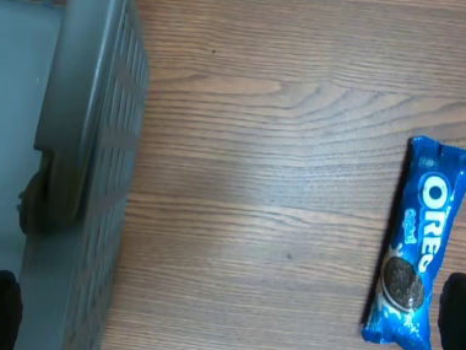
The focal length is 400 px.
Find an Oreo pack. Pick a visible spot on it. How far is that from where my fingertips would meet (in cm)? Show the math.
Where the fingertips would meet: pixel (221, 294), depth: about 9.5 cm
Oreo pack: pixel (445, 166), depth: about 36.2 cm
Forward = object depth - fingertip depth = 36.2 - 9.5 = 26.7 cm
Right of the fingertips: about 20.2 cm
Down from the fingertips: about -2.2 cm
Straight-line distance = sqrt(forward^2 + right^2 + down^2) = sqrt(26.7^2 + 20.2^2 + (-2.2)^2) = 33.6 cm
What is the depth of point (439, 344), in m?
0.086
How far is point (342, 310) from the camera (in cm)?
38.9
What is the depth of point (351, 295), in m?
0.390
